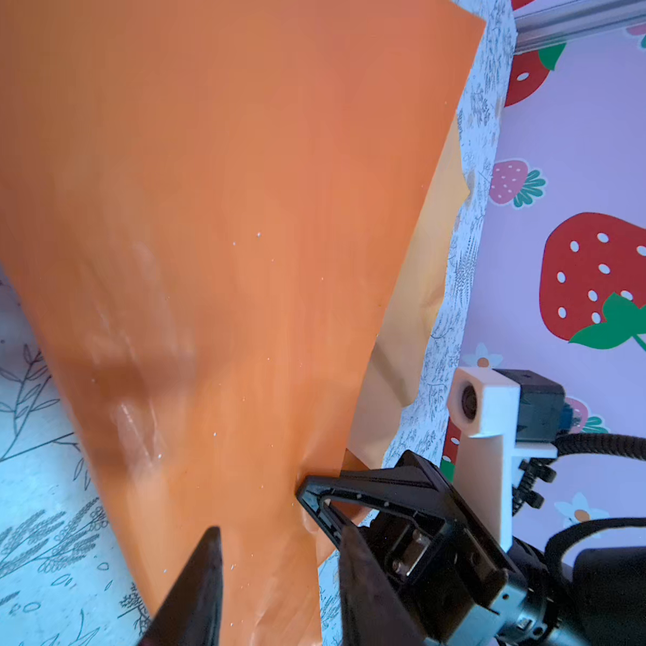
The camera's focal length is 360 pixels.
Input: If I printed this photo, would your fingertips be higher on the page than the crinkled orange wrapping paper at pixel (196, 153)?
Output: no
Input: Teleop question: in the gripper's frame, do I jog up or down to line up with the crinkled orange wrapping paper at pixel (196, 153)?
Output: up
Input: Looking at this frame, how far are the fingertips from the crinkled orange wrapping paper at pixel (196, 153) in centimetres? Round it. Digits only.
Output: 11
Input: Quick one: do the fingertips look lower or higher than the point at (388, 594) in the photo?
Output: higher
